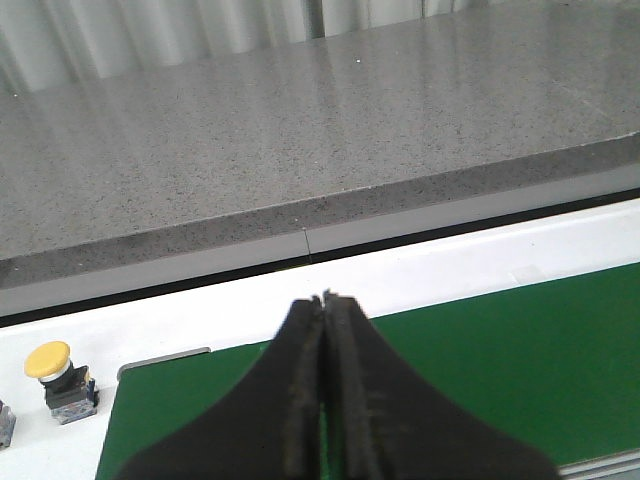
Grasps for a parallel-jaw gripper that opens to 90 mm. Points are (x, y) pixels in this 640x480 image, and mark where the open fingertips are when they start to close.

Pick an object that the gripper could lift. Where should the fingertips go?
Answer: [[30, 385], [91, 371]]

